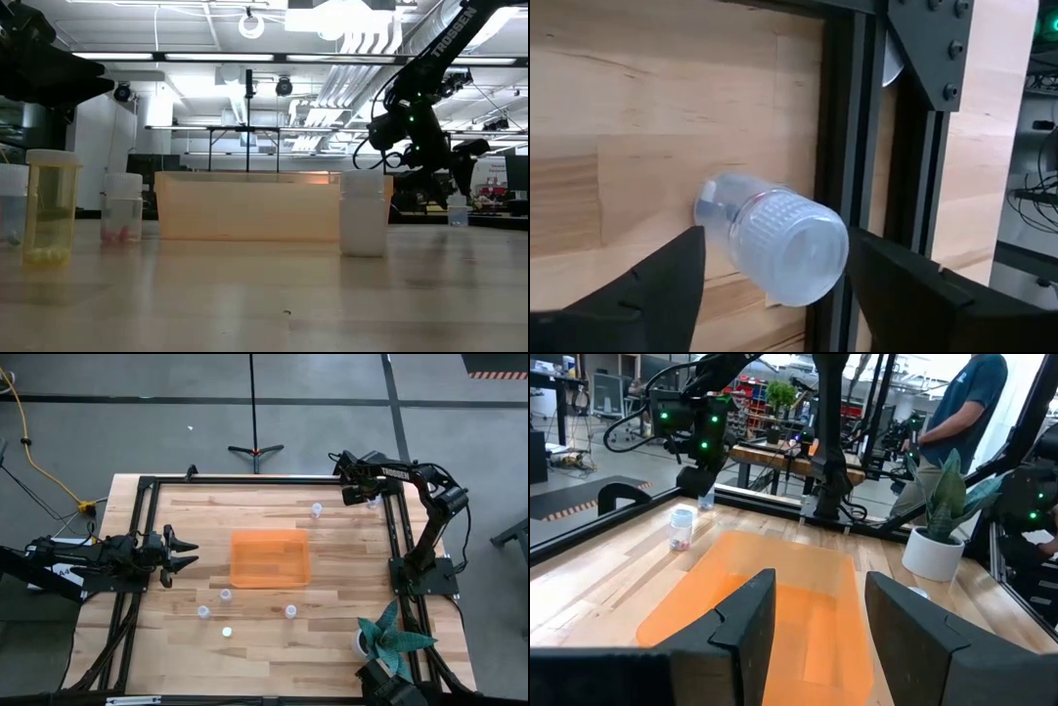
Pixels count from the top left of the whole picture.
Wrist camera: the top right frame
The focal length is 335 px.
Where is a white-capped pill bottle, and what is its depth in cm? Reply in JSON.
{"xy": [776, 240], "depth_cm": 9.4}
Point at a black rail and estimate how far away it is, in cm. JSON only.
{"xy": [858, 150], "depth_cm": 15.8}
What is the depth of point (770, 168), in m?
0.15
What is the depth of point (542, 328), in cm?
3.5
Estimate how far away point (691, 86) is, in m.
0.13
